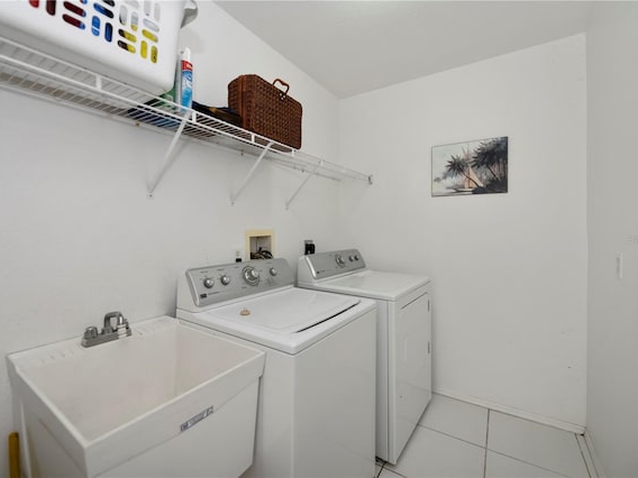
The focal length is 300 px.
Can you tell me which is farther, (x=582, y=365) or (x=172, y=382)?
(x=582, y=365)

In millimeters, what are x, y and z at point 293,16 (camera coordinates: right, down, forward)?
(-152, -1302, 1770)

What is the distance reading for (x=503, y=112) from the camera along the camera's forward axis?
2.16 m

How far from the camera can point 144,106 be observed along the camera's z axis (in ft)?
3.46

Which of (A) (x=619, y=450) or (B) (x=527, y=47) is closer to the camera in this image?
(A) (x=619, y=450)

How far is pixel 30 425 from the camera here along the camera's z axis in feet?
2.81

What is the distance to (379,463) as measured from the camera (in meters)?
1.71

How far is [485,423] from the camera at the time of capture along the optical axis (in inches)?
80.7

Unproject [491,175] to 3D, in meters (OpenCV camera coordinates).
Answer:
(1.21, -0.45, 2.19)

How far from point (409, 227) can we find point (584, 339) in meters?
1.29

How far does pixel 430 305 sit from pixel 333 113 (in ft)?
6.01

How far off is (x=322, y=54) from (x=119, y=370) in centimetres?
220

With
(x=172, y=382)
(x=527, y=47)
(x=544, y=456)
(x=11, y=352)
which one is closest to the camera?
(x=11, y=352)

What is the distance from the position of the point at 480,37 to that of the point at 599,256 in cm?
149

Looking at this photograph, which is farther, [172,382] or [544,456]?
[544,456]

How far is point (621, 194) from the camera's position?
1412 mm

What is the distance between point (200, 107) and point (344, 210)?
1.75 metres

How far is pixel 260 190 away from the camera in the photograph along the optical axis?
1972 millimetres

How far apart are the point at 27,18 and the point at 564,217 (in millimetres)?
2644

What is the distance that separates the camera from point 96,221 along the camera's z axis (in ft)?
3.89

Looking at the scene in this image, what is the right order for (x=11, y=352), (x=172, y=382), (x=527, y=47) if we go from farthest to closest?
1. (x=527, y=47)
2. (x=172, y=382)
3. (x=11, y=352)

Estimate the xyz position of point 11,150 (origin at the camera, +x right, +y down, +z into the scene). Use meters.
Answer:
(-1.03, -0.29, 0.98)

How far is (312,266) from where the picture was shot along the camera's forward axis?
6.34 feet
